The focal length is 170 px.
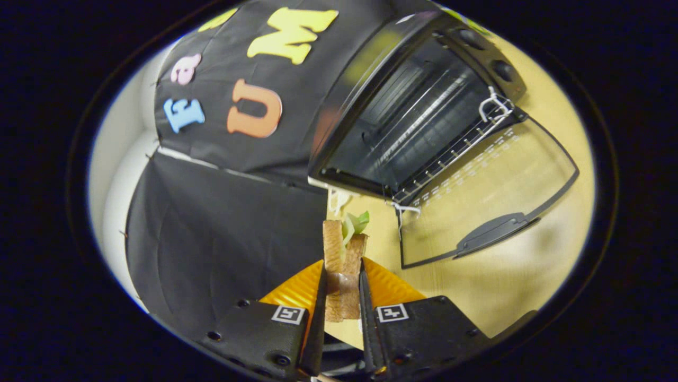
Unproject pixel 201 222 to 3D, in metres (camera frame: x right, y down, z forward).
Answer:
(-0.818, 0.157, 0.746)

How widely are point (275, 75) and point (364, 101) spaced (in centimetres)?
69.7

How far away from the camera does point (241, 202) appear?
34.87 inches

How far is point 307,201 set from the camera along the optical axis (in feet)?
3.404

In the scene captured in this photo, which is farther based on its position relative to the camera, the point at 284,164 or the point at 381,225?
the point at 284,164

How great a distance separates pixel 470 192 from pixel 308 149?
788mm

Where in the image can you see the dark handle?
[495, 231]

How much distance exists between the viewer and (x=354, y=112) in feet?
0.524

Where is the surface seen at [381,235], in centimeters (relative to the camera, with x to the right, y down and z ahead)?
(8.6, 9.5, 37.5)

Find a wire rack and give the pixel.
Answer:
[455, 151]

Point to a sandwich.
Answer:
(344,254)

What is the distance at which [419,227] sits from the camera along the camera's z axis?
280 mm

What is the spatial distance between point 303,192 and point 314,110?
571 millimetres

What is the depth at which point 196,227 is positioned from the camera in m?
0.719

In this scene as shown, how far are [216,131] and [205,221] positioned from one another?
608 millimetres

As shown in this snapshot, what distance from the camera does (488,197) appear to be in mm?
173

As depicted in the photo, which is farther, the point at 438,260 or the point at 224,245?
the point at 224,245

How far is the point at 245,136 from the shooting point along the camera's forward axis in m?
0.788

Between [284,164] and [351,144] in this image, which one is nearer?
[351,144]

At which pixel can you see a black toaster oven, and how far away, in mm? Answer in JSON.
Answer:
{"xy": [371, 90], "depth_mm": 134}

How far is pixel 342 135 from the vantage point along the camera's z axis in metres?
0.187
